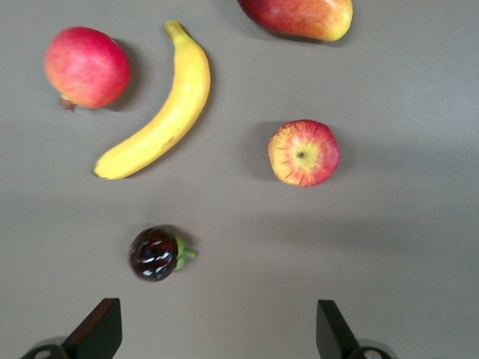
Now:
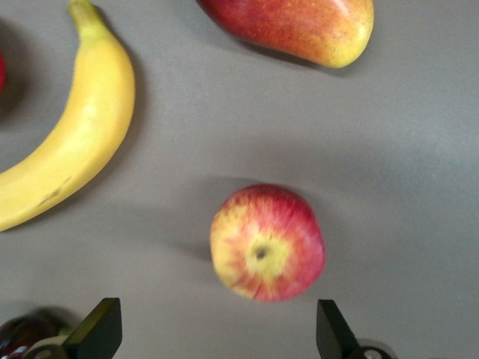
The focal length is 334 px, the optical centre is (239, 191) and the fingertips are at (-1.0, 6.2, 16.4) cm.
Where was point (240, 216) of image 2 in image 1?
[287, 133]
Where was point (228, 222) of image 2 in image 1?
[280, 138]
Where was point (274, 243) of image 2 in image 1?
[308, 147]
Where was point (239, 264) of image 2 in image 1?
[289, 162]
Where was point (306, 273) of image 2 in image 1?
[329, 162]
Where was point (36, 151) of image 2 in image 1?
[158, 115]
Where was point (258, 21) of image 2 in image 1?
[284, 19]
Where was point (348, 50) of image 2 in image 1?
[339, 29]
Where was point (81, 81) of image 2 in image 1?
[179, 70]
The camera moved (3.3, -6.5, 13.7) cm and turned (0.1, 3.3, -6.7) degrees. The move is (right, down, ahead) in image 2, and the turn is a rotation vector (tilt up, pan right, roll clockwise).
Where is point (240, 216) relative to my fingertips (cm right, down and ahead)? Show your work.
In image 1: (287, 133)
Lens distortion: small
With the camera's turn undone = (287, 133) rotated by (-0.1, -3.3, 6.7) degrees = (274, 139)
Parallax in y = 139 - 216 = -77 px
Pixels from centre = 139 - 191 = -52 px
Depth = (focal length * move down - pixels from centre * move ahead) / parallax = (334 * (-6.5) - (-52) * 13.7) / (-77) = (-2171 - (-712.4)) / (-77) = -1458.6 / (-77) = 18.9 cm
Right of the camera = (x - centre x) * depth / focal length = (240 - 239) * 18.9 / 334 = 0.1 cm
Down from the camera = (y - centre y) * depth / focal length = (216 - 191) * 18.9 / 334 = 1.4 cm
From the fingertips = (right, down, depth) - fingertips = (0.1, 1.4, 18.9) - (-1.0, 6.2, 16.4) = (1.1, -4.8, 2.5) cm
Between the fingers? no
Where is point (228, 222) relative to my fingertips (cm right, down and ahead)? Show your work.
In image 1: (280, 138)
Lens distortion: small
With the camera's turn undone = (280, 138) rotated by (-0.1, -3.3, 6.7) degrees = (266, 143)
Parallax in y = 143 - 222 = -79 px
Pixels from centre = 143 - 191 = -48 px
Depth = (focal length * move down - pixels from centre * move ahead) / parallax = (334 * (-6.5) - (-48) * 13.7) / (-79) = (-2171 - (-657.6)) / (-79) = -1513.4 / (-79) = 19.2 cm
Right of the camera = (x - centre x) * depth / focal length = (228 - 239) * 19.2 / 334 = -0.6 cm
Down from the camera = (y - centre y) * depth / focal length = (222 - 191) * 19.2 / 334 = 1.8 cm
From the fingertips = (right, down, depth) - fingertips = (-0.6, 1.8, 19.2) - (-1.0, 6.2, 16.4) = (0.4, -4.4, 2.8) cm
Between the fingers? no
